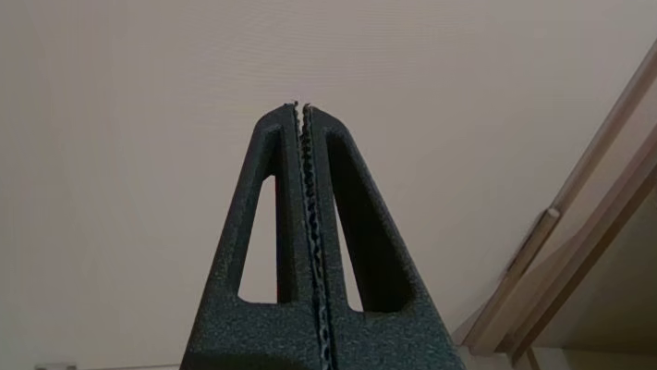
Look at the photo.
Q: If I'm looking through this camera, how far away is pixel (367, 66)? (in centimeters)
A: Estimated at 54.9 centimeters.
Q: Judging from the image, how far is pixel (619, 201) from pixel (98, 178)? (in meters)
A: roughly 0.574 meters
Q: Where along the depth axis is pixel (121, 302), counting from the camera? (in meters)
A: That's 0.701 meters.
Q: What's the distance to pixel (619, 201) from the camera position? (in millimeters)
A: Looks like 719 millimeters.
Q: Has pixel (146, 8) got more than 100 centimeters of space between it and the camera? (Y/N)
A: N.
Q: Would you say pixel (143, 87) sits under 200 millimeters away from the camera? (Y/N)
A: N.
